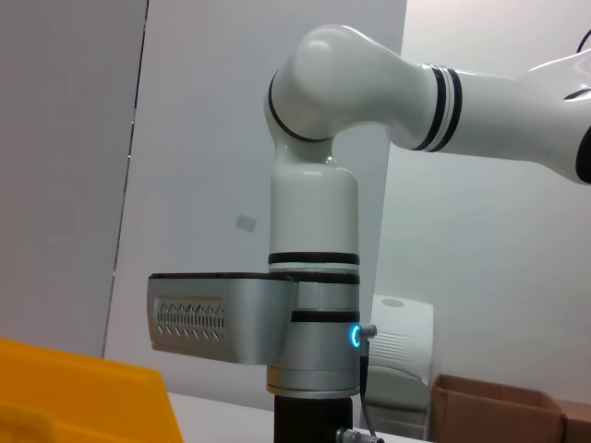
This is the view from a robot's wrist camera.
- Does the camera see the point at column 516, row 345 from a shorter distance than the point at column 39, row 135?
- Nope.
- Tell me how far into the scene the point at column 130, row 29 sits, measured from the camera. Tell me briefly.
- 84 cm, roughly.
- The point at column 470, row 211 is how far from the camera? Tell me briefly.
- Depth: 240 cm.
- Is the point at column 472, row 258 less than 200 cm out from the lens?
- Nope.
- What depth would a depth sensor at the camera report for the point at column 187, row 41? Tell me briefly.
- 86 cm, roughly.
